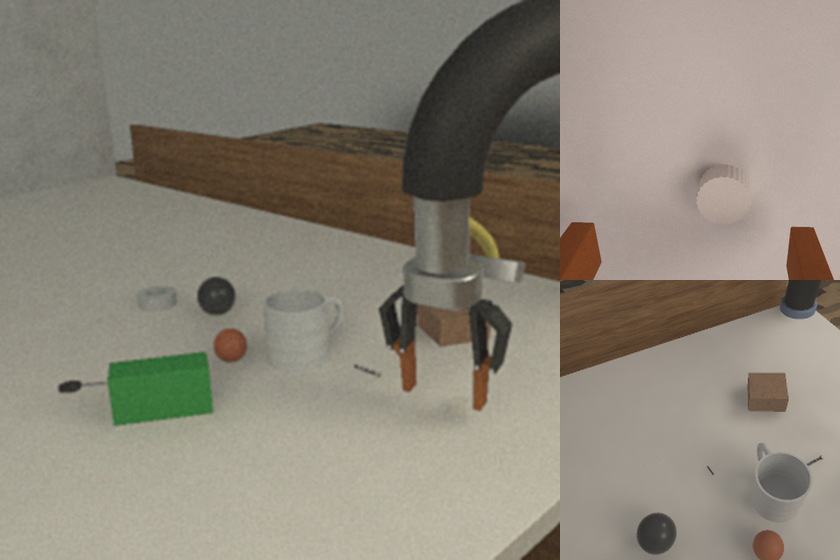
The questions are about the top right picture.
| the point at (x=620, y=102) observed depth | 132 millimetres |
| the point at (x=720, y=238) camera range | 149 millimetres |
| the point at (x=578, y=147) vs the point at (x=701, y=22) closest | the point at (x=701, y=22) |
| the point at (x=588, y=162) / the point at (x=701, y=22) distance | 71 millimetres |
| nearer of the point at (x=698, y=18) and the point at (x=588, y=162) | the point at (x=698, y=18) |
